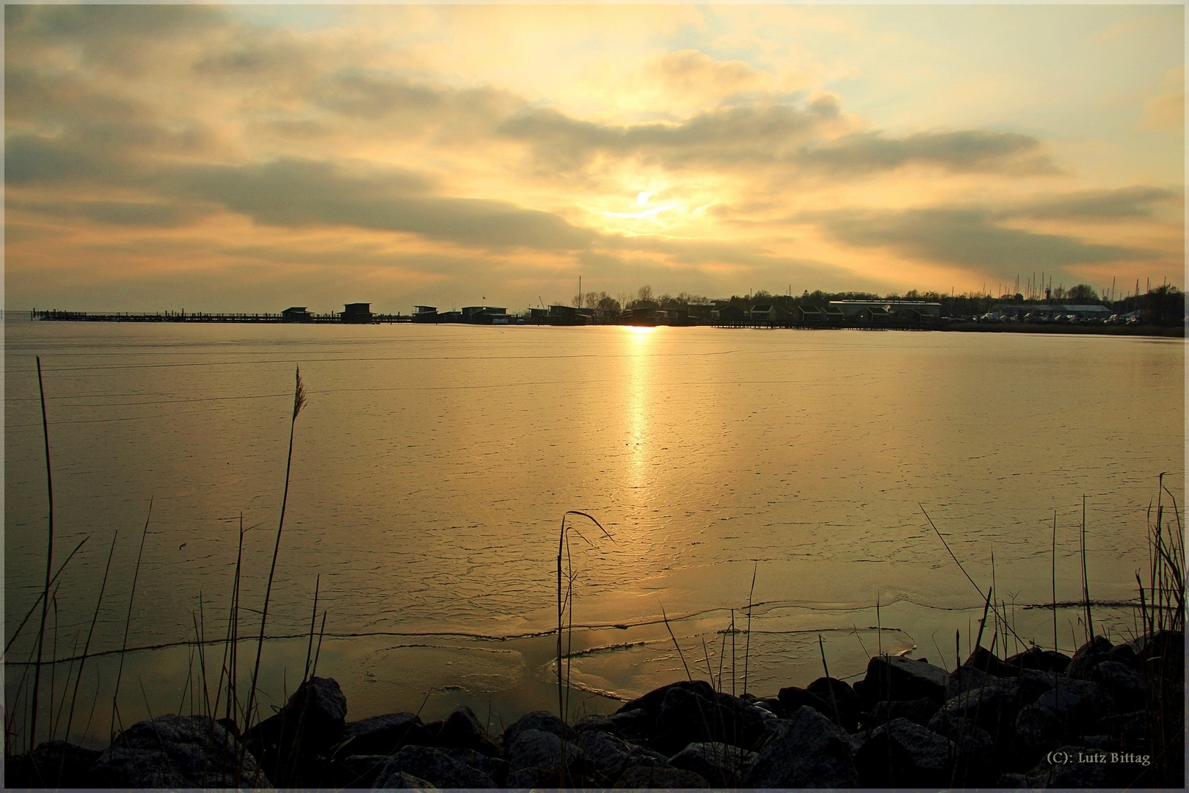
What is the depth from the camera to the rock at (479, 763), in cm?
331.8
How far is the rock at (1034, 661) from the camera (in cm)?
438.7
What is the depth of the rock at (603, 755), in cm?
322.1
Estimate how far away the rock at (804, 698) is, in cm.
403.9
